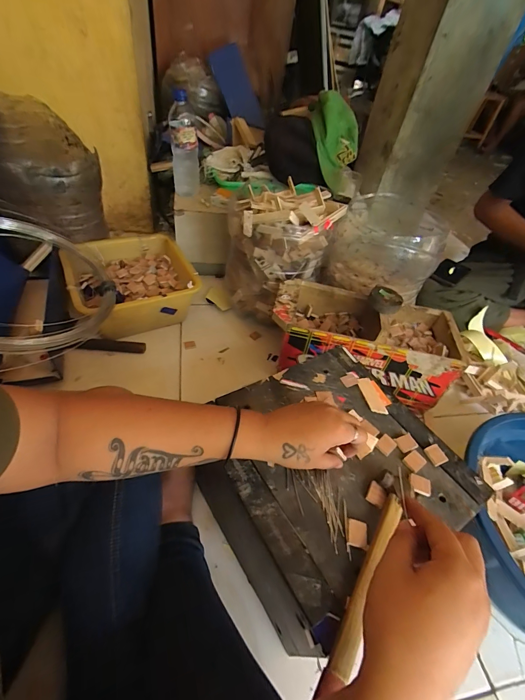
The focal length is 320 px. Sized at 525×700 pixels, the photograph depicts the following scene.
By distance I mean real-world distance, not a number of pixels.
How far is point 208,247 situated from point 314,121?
18.14 inches

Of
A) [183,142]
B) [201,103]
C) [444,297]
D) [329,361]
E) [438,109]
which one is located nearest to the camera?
[329,361]

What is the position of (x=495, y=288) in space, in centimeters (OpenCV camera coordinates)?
(68.4, -18.2, 95.2)

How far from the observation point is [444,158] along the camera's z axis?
1.096 m

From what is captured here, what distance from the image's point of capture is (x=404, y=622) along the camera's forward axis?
7.05 inches

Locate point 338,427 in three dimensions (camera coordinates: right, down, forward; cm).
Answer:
(7.8, 7.9, 33.3)

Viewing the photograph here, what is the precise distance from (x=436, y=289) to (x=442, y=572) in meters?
0.817

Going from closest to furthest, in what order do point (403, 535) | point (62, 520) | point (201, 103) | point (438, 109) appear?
1. point (403, 535)
2. point (62, 520)
3. point (438, 109)
4. point (201, 103)

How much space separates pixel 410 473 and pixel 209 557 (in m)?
0.322

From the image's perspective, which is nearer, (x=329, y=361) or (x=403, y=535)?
(x=403, y=535)

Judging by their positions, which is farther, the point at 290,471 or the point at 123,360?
the point at 123,360

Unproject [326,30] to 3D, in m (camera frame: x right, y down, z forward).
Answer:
(0.360, -1.795, 1.822)

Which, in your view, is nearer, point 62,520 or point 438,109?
point 62,520

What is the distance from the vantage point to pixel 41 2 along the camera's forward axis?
0.691 m

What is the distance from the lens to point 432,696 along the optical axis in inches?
6.47

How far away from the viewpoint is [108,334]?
0.723m

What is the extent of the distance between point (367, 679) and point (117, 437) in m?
0.238

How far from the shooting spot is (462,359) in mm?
610

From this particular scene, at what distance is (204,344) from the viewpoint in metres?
0.787

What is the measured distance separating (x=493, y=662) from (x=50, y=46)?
1.430 m

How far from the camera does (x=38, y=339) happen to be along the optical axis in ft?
1.726

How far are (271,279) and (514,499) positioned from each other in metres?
0.621

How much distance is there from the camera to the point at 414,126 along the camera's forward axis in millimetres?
979
